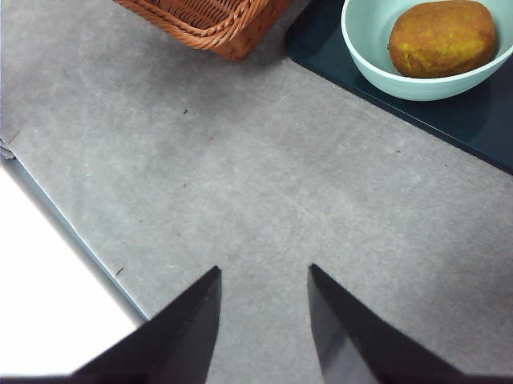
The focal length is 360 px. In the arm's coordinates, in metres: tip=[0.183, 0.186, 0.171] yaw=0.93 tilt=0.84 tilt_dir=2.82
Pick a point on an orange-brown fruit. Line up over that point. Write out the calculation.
Orange-brown fruit: pixel (441, 39)
Going straight down, the gripper lands at: (331, 315)
Offset right in the image: about 0.094 m
Offset up in the image: about 0.172 m
Image right, in the arm's axes = (cos(yaw), sin(yaw)) = (cos(0.93), sin(0.93)) = (0.598, 0.802)
Image up, in the arm's axes = (-sin(yaw), cos(yaw)) = (-0.802, 0.598)
Move = offset right * image right + offset up * image up = 0.094 * (0.598, 0.802) + 0.172 * (-0.802, 0.598) = (-0.082, 0.178) m
Target = tip + move = (0.183, 0.186) + (-0.082, 0.178) = (0.101, 0.364) m
Distance to move = sqrt((-0.082)^2 + 0.178^2) = 0.196 m
Lined up before moving (within 0.02 m)? 0.196 >= 0.02, so no
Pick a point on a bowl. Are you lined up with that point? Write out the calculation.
Bowl: pixel (367, 23)
Going straight down, the gripper lands at: (331, 315)
Offset right in the image: about 0.050 m
Offset up in the image: about 0.213 m
Image right, in the arm's axes = (cos(yaw), sin(yaw)) = (cos(0.93), sin(0.93)) = (0.598, 0.802)
Image up, in the arm's axes = (-sin(yaw), cos(yaw)) = (-0.802, 0.598)
Move = offset right * image right + offset up * image up = 0.050 * (0.598, 0.802) + 0.213 * (-0.802, 0.598) = (-0.141, 0.167) m
Target = tip + move = (0.183, 0.186) + (-0.141, 0.167) = (0.042, 0.353) m
Distance to move = sqrt((-0.141)^2 + 0.167^2) = 0.219 m
Lined up (within 0.02 m)? 0.219 >= 0.02, so no
